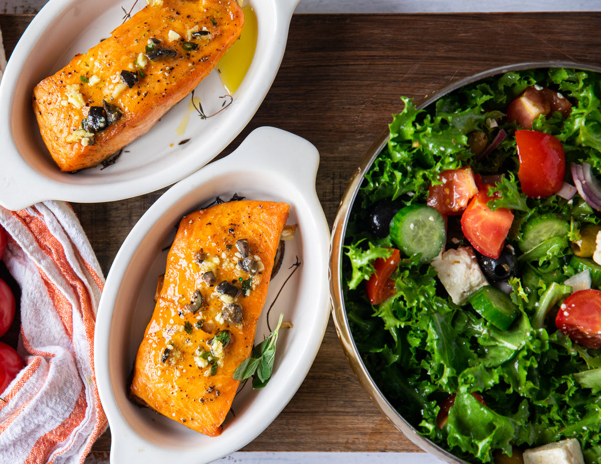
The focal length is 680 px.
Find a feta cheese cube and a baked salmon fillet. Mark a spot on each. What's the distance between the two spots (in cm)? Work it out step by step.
Feta cheese cube: at (459, 273), depth ~ 40.1 cm
Baked salmon fillet: at (207, 312), depth ~ 42.4 cm
Offset across the image ~ 15.4 cm
Depth offset = 42.4 - 40.1 = 2.3 cm
Distance = sqrt(offset across the image**2 + depth offset**2) = sqrt(15.4**2 + 2.3**2) = 15.6 cm
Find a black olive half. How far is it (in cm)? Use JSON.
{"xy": [499, 264], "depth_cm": 40.6}
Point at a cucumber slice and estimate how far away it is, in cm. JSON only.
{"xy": [419, 231], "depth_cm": 38.8}
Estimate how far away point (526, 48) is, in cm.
45.7
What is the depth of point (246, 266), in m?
0.426
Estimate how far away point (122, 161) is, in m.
0.466
